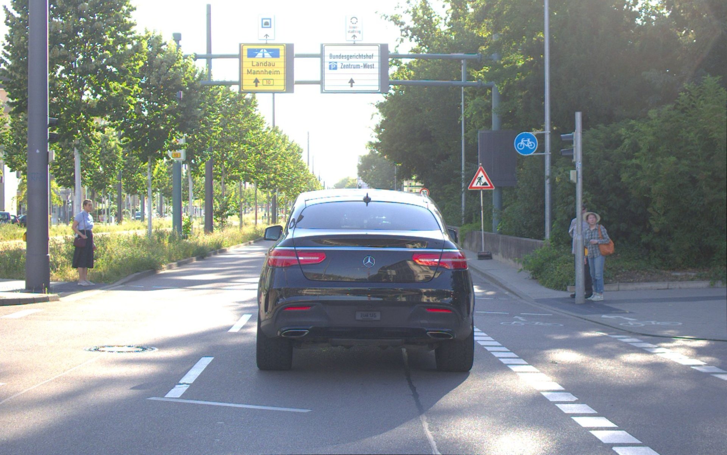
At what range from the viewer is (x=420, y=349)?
11327 mm

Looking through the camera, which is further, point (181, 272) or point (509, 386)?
point (181, 272)

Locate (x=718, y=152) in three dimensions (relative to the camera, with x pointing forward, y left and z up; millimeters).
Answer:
(27813, -7653, 1498)

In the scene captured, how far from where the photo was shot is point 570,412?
9.83 metres

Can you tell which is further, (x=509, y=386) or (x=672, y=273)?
(x=672, y=273)

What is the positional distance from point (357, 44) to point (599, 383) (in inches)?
1324

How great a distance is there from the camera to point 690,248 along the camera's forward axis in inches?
1088

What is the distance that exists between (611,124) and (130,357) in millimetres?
19611

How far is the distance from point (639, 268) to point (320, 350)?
16546mm

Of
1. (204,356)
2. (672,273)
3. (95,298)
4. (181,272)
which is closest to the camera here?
(204,356)

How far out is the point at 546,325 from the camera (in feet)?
60.8

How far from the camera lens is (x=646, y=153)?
2855 centimetres

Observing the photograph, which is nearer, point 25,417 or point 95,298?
point 25,417

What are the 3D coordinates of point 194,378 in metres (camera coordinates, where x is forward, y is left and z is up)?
(11.51, 1.48, -1.37)

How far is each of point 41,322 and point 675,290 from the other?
13.7 metres

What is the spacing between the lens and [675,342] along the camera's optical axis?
16.1 m

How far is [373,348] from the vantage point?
36.6 feet

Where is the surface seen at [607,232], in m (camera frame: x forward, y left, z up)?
(23.94, -4.55, -0.19)

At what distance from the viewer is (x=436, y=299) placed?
35.5 ft

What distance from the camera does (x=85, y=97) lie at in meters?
28.4

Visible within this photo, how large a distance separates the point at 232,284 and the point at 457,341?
16509 mm

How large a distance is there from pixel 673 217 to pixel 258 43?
20568mm

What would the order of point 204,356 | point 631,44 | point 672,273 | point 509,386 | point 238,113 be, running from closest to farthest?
point 509,386 → point 204,356 → point 672,273 → point 631,44 → point 238,113
